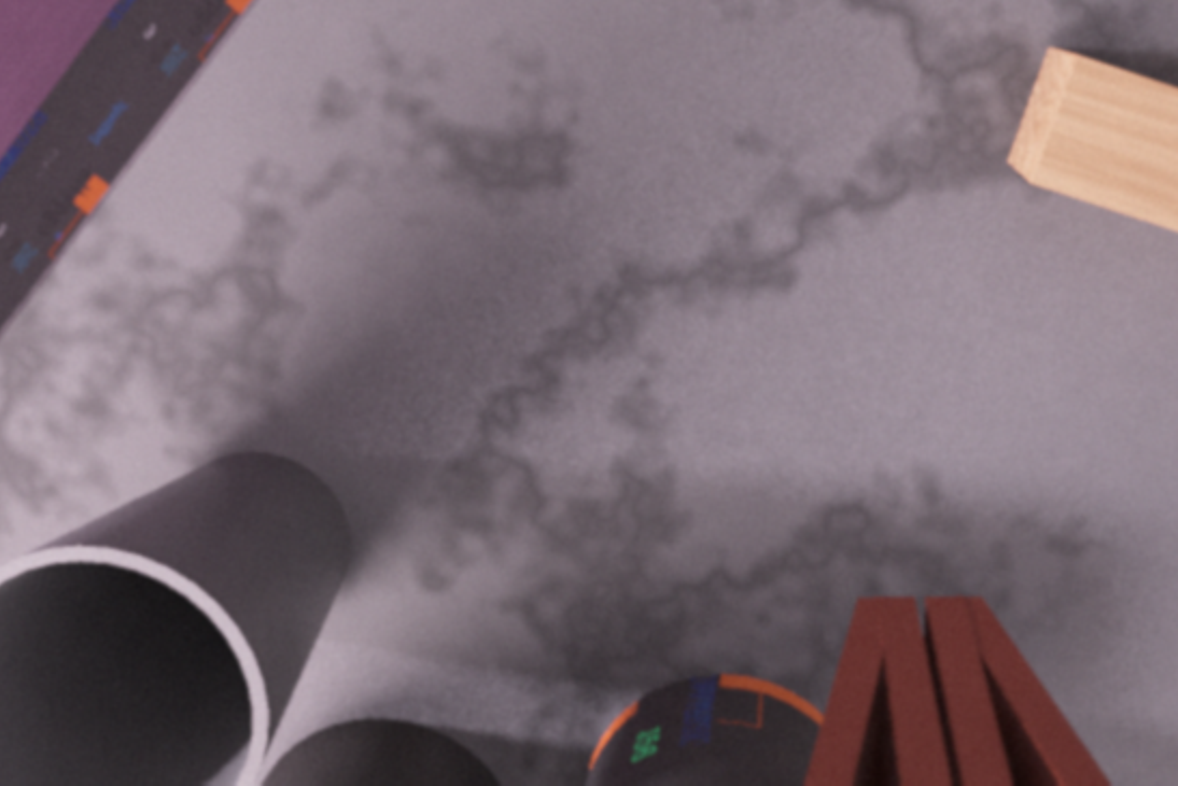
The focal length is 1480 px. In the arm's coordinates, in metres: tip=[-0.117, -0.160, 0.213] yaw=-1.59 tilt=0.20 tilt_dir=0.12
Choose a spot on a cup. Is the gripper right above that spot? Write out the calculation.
Cup: at (138, 644)
Spot straight below the gripper: (832, 165)
Gap right in the image ≈ -0.172 m
Gap up in the image ≈ -0.114 m
Image right, in the arm's axes = (cos(yaw), sin(yaw)) = (cos(-1.59), sin(-1.59)) = (-0.019, -1.000)
Image up, in the arm's axes = (-sin(yaw), cos(yaw)) = (1.000, -0.019)
Move = gap right × image right + gap up × image up = -0.172 × (-0.019, -1.000) + (-0.114) × (1.000, -0.019) = (-0.111, 0.174) m
Goal = tip + move = (-0.117, -0.160) + (-0.111, 0.174) = (-0.228, 0.014) m
Distance to move = √((-0.111)² + 0.174²) = 0.206 m
Lined up (within 0.02 m)? 0.206 ≥ 0.02, so no
